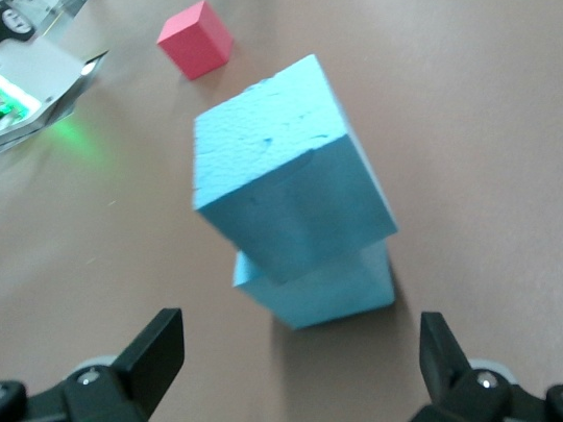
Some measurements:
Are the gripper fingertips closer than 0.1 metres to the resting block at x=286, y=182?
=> Yes.
